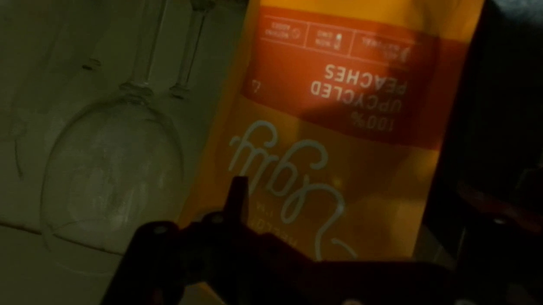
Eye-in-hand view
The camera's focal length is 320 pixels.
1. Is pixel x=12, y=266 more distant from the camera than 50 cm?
No.
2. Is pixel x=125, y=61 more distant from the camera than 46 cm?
No.
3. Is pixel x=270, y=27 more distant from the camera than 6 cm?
Yes.
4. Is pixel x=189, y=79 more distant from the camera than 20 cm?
Yes.
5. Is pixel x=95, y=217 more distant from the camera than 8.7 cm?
Yes.
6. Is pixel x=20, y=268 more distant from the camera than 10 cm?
Yes.
